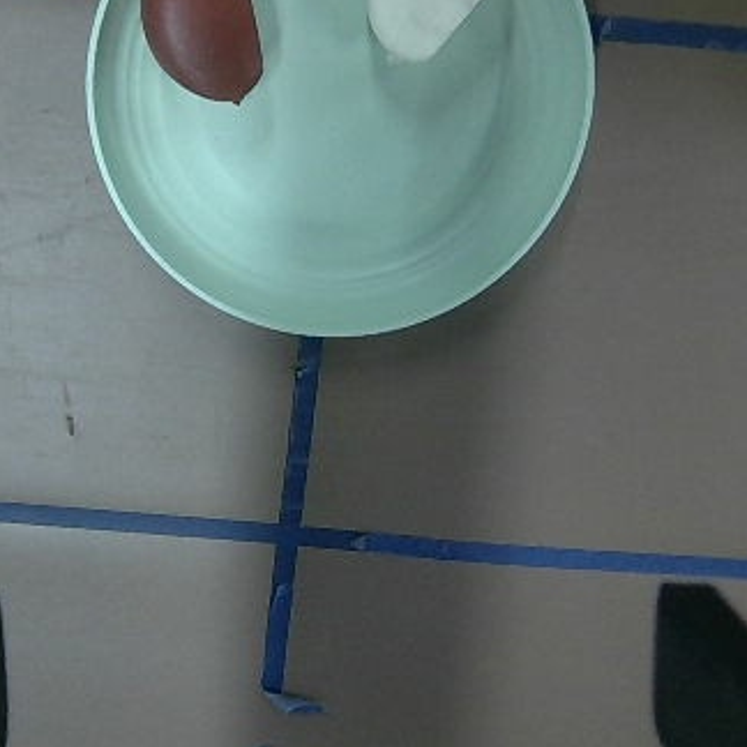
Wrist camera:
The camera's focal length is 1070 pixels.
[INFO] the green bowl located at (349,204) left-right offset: right: 0.032 metres
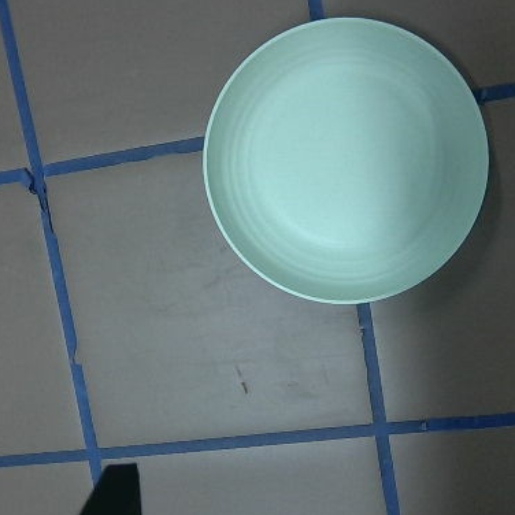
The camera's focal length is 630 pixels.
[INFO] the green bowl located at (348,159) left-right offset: right: 0.035 metres
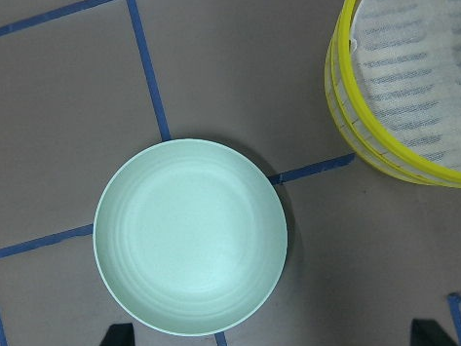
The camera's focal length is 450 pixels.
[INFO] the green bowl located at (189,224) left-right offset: left: 0.063 metres
